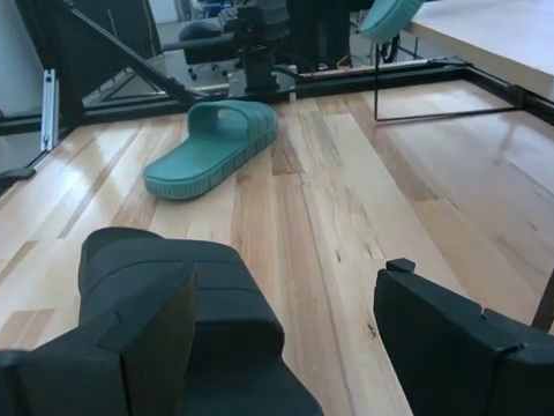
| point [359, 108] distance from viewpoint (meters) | 0.627 |
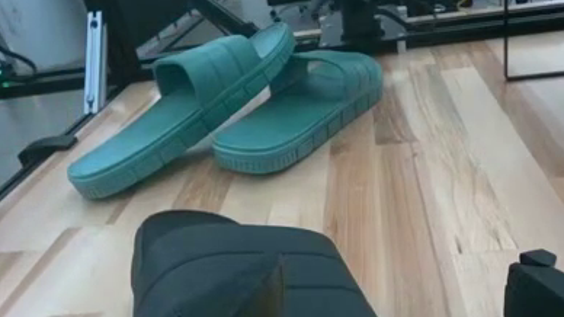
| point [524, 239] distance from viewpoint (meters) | 0.295 |
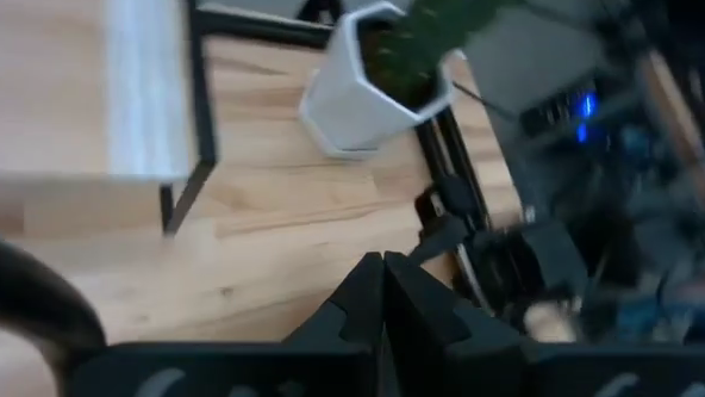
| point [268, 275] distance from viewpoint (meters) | 0.400 |
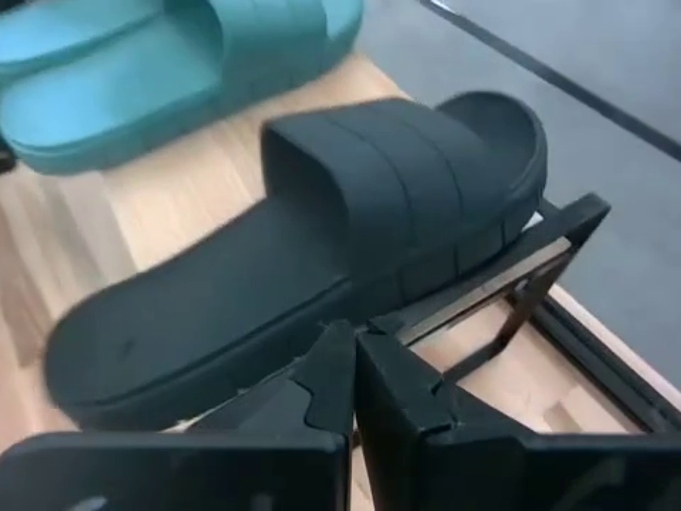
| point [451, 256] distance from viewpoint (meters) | 0.178 |
